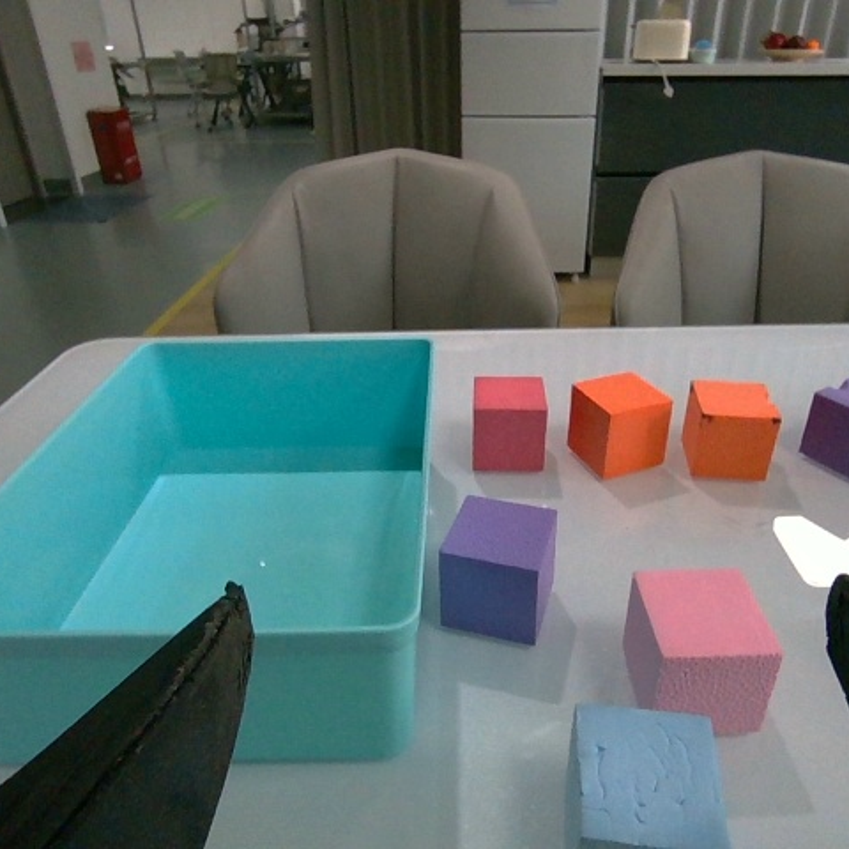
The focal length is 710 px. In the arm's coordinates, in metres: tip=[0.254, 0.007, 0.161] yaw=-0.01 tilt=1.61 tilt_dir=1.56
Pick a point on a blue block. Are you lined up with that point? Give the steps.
Blue block: at (642, 782)
Where the gripper would land, going straight down: below the picture
Offset right in the picture ~ 0.072 m
Offset up in the picture ~ 0.102 m
Picture right, in the arm's axes = (cos(yaw), sin(yaw)) = (cos(-0.01), sin(-0.01)) = (1.000, -0.010)
Picture up, in the arm's axes = (-sin(yaw), cos(yaw)) = (0.010, 1.000)
Move = offset right * picture right + offset up * picture up = 0.072 * (1.000, -0.010) + 0.102 * (0.010, 1.000) = (0.073, 0.101) m
Target = tip + move = (0.254, 0.007) + (0.073, 0.101) = (0.327, 0.108) m
Length of the move = sqrt(0.073**2 + 0.101**2) = 0.125 m
Lined up (within 0.02 m)? 0.125 >= 0.02, so no
